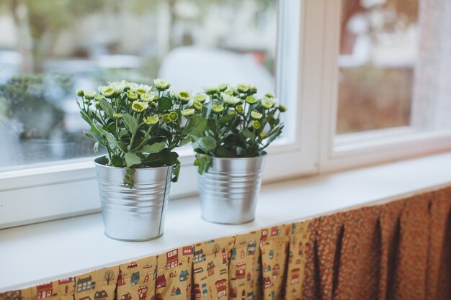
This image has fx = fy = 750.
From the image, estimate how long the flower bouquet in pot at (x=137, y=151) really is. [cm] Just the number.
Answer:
23.1
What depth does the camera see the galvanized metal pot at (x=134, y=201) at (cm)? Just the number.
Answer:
112.5
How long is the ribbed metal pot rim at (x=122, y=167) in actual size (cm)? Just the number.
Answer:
12.2
